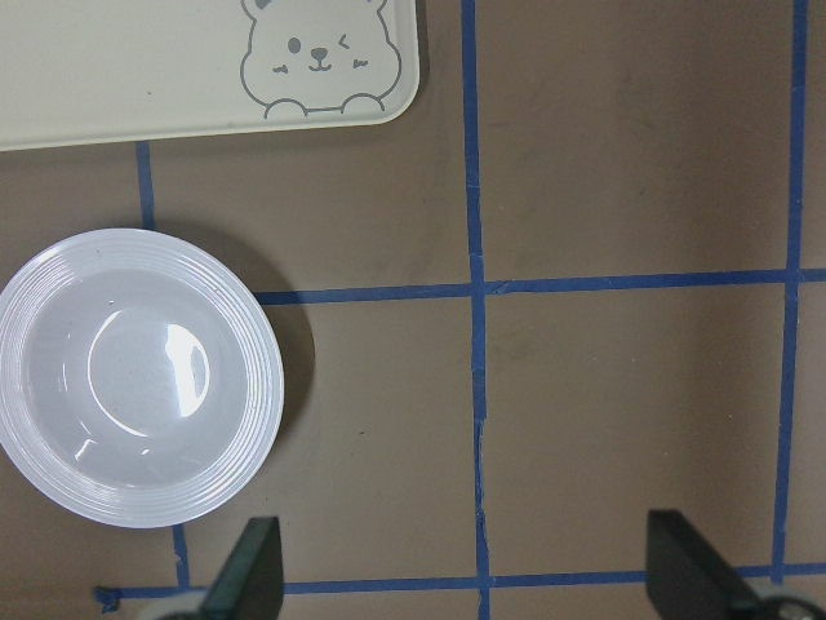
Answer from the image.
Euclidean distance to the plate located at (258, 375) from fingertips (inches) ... 12.0
